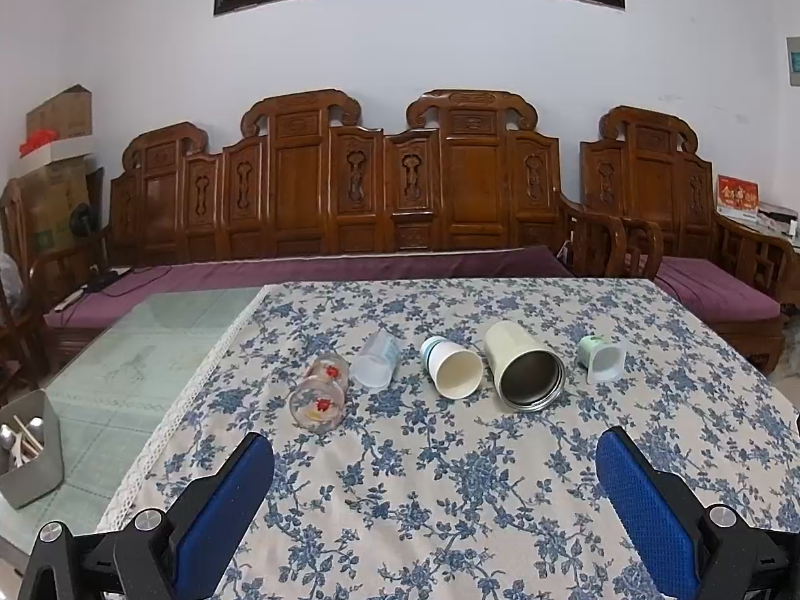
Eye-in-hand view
### Which vertical edge of the frame is the closest one to the small green-and-white cup near (603,361), left or right?
1) right
2) left
1) right

### If the arm reached for the image centre instead of the small green-and-white cup near (603,361), which way would it be off from the small green-and-white cup near (603,361), right or left?
1) left
2) right
1) left

